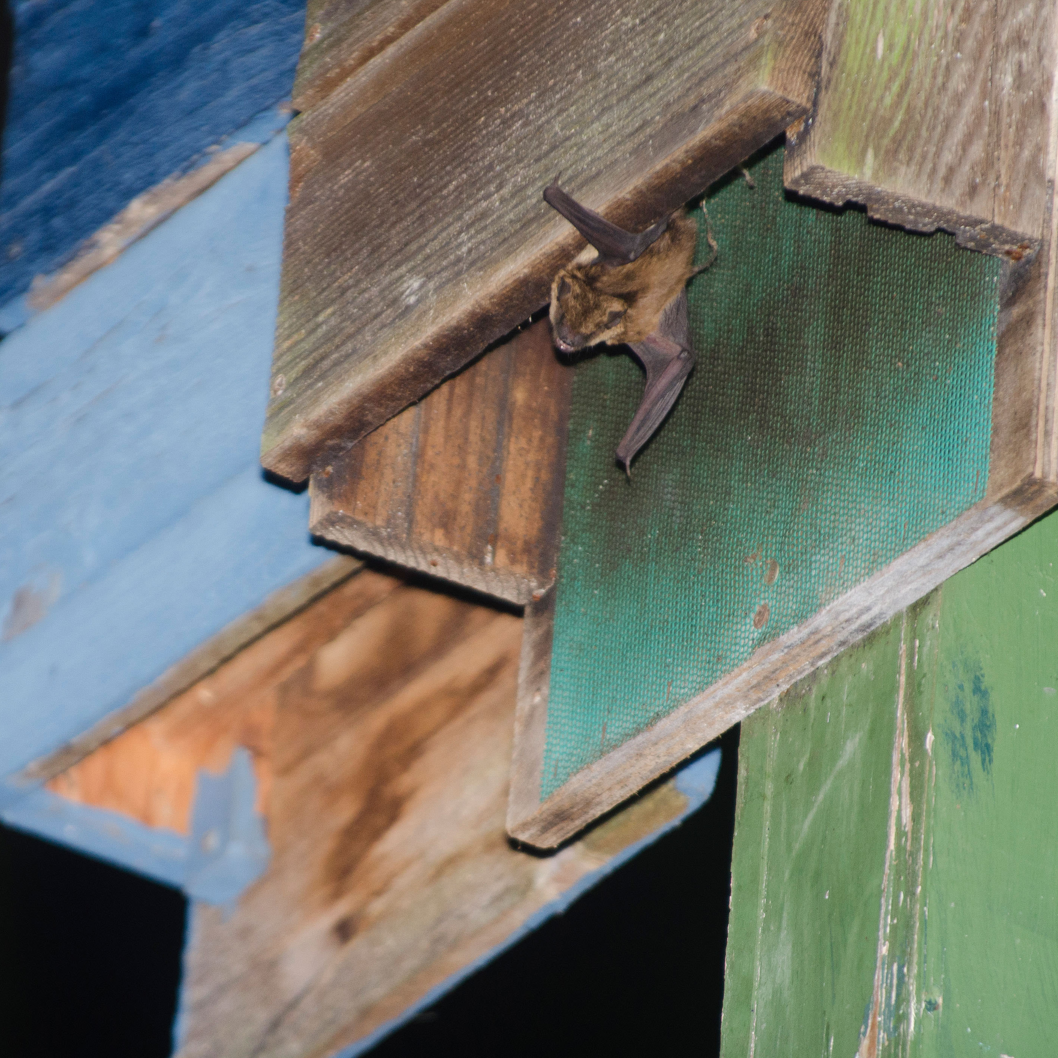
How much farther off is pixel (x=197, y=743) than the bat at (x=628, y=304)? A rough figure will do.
28 cm
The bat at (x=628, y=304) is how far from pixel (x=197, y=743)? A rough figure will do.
37 cm
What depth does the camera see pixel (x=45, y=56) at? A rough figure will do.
125 cm
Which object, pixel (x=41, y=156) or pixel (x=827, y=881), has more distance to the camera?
pixel (x=41, y=156)
